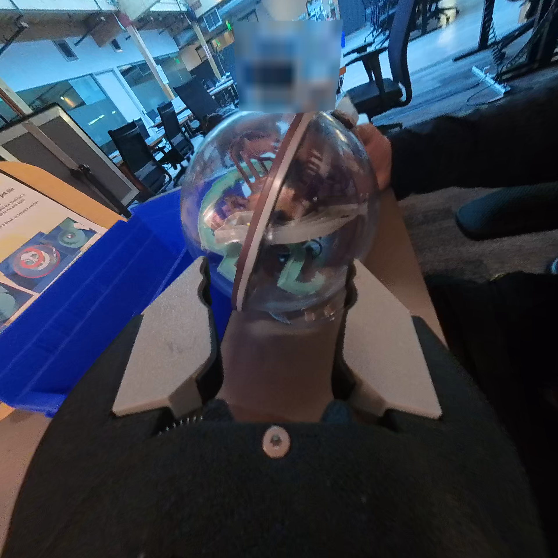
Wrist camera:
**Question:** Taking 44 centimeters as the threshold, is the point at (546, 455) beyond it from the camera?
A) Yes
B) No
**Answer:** B) No

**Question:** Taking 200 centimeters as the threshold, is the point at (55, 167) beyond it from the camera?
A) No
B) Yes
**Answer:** A) No

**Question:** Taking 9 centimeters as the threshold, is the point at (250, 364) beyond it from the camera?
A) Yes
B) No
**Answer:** A) Yes

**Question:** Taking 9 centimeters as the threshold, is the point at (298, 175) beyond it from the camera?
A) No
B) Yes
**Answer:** B) Yes

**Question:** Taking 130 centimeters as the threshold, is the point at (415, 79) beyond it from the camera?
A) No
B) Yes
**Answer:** B) Yes

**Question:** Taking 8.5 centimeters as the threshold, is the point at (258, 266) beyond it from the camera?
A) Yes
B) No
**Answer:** A) Yes

